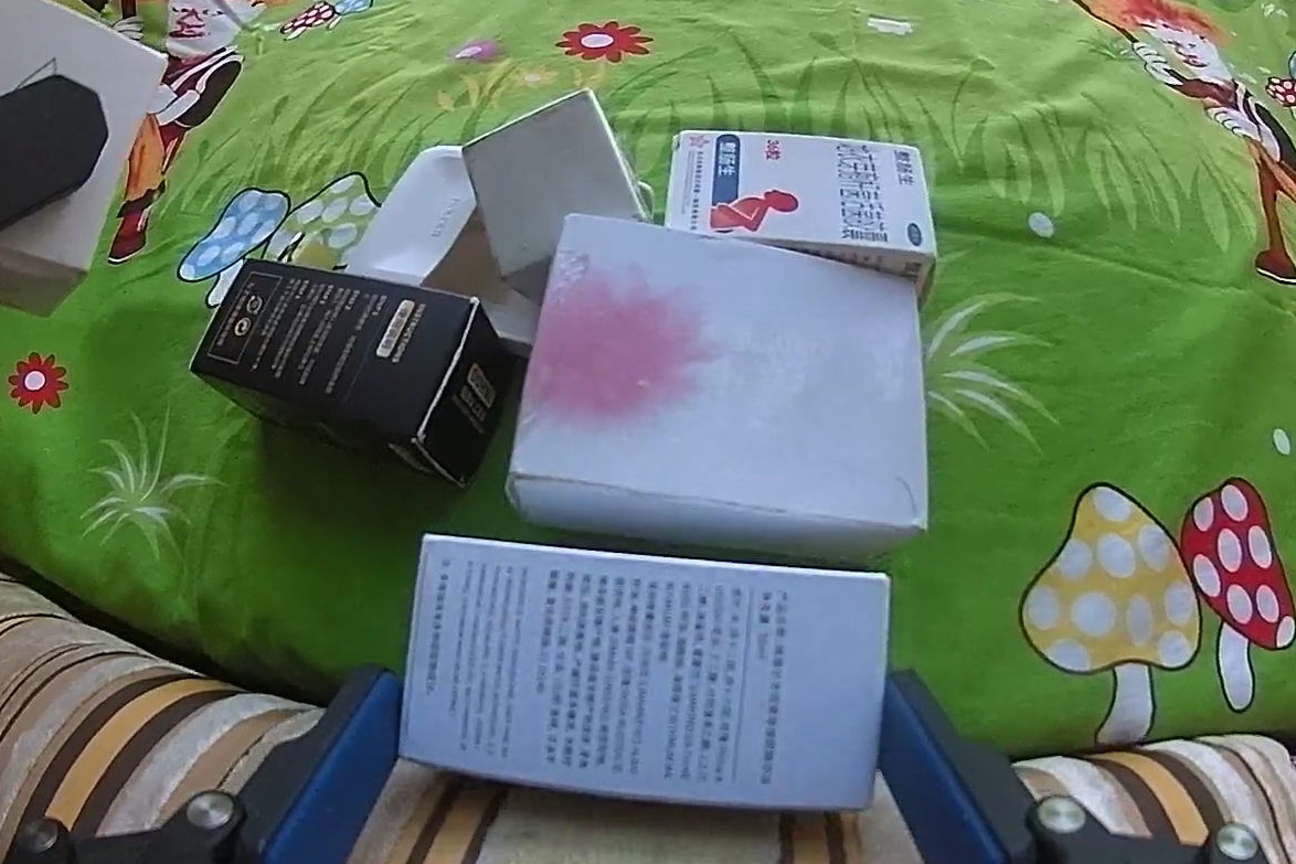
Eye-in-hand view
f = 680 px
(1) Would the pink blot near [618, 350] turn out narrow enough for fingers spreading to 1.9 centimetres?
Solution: Nope.
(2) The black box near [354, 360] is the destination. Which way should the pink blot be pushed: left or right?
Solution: left
